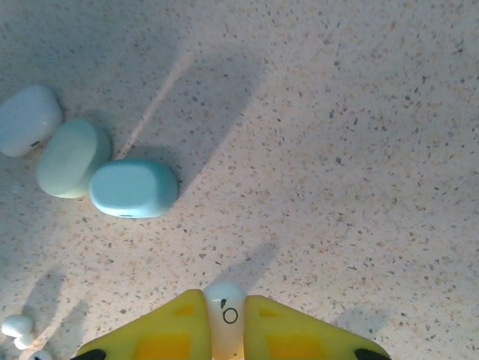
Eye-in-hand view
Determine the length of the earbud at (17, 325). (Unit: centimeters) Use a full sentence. Taking its longest dimension, the earbud at (17, 325) measures about 2.5 centimeters.
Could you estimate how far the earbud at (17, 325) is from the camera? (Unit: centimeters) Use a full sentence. The estimated depth of the earbud at (17, 325) from the camera is 24.8 centimeters.
